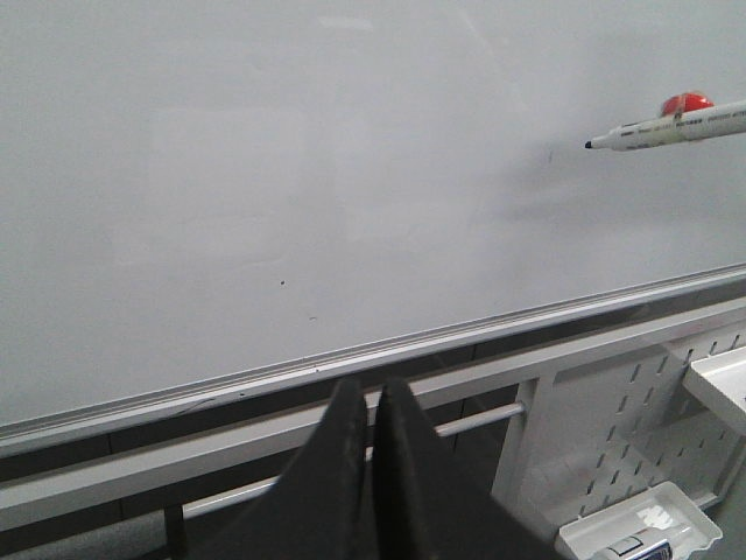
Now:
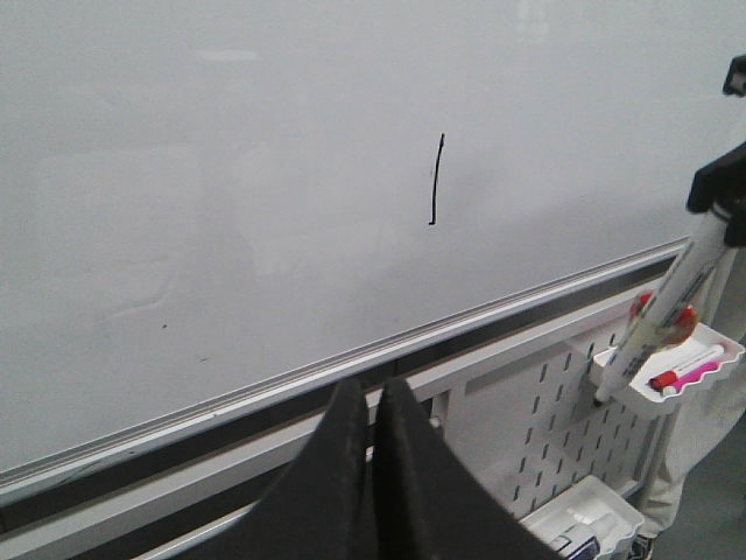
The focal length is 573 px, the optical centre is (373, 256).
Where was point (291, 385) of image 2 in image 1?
[388, 352]
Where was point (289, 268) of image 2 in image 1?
[400, 241]
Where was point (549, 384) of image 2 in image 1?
[640, 385]
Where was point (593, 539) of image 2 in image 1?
[666, 545]
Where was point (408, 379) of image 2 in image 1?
[498, 361]
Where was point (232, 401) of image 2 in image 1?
[333, 360]
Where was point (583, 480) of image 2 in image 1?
[660, 485]
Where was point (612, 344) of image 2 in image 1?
[712, 353]
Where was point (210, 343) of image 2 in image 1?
[320, 304]
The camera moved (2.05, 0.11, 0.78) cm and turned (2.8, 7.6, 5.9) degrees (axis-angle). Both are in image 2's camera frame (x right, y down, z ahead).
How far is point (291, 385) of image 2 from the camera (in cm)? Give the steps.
Same point in image 1: (388, 352)
Lens distortion: small
Without the rotation = (388, 352) rotated by (-2.8, -7.6, -5.9) degrees = (323, 383)
Shift in x = 323 − 291 = 32 px
Pixels from centre = 323 − 373 = -50 px
Depth = (focal length × move right − pixels from centre × move ahead) / shift = (573 × 2.05 − (-50) × 0.78) / 32 = (1174.65 − (-39)) / 32 = 1213.65 / 32 = 37.9 cm
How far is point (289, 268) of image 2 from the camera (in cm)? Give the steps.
Same point in image 1: (400, 241)
Lens distortion: small
Without the rotation = (400, 241) rotated by (-2.8, -7.6, -5.9) degrees = (324, 270)
Shift in x = 324 − 289 = 35 px
Pixels from centre = 324 − 373 = -49 px
Depth = (focal length × move right − pixels from centre × move ahead) / shift = (573 × 2.05 − (-49) × 0.78) / 35 = (1174.65 − (-38.22)) / 35 = 1212.87 / 35 = 34.7 cm
